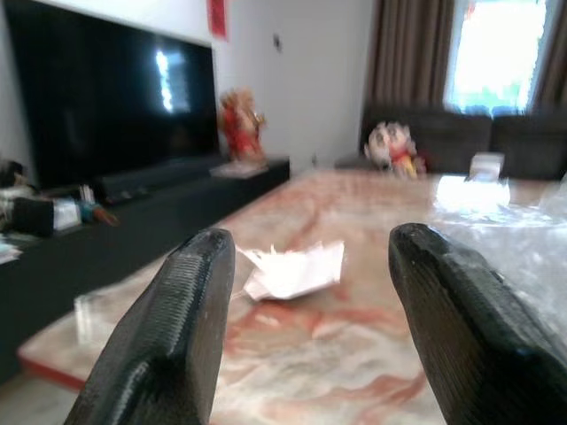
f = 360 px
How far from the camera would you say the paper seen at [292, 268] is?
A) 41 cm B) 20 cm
A)
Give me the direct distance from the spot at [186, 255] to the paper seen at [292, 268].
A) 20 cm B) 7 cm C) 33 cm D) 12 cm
C)
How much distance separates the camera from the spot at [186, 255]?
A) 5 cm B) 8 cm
B)
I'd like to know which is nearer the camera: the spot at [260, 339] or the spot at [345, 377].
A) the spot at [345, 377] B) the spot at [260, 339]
A)
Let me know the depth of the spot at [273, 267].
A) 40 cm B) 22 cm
A)
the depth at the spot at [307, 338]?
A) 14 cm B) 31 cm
B)
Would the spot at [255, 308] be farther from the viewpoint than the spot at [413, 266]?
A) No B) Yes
B)
